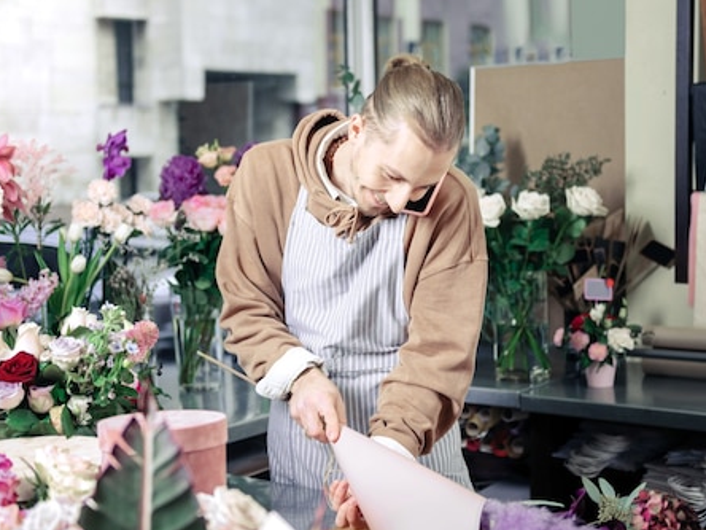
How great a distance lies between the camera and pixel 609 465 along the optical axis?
9.35 ft

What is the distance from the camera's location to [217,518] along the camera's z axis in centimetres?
92

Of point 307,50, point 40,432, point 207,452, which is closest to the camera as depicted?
point 207,452

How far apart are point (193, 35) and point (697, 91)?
1.52m

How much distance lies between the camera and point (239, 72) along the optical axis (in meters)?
3.70

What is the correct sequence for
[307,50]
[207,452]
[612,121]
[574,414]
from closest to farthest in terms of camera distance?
[207,452] < [574,414] < [612,121] < [307,50]

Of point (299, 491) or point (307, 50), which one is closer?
point (299, 491)

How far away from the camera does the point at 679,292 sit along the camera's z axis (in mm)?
3153

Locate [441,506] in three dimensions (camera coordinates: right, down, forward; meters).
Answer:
(0.10, 0.27, 1.30)

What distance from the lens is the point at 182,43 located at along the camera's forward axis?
3.51 meters

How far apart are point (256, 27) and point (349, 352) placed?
1931mm

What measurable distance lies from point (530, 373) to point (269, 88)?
1383 mm

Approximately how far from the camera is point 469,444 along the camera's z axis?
10.4 feet

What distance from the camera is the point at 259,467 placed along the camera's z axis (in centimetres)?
276

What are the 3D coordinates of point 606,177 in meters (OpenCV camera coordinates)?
(0.73, -0.25, 3.30)

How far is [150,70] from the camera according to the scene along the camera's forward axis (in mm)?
3434

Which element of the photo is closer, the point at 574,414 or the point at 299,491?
the point at 299,491

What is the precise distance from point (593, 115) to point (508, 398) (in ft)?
3.10

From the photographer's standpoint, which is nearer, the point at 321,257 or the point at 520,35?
the point at 321,257

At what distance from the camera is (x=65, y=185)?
10.5ft

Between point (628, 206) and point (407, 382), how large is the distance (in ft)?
5.05

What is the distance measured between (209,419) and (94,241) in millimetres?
1404

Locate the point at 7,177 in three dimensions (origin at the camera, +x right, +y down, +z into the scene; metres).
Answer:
(-0.63, -0.16, 2.07)
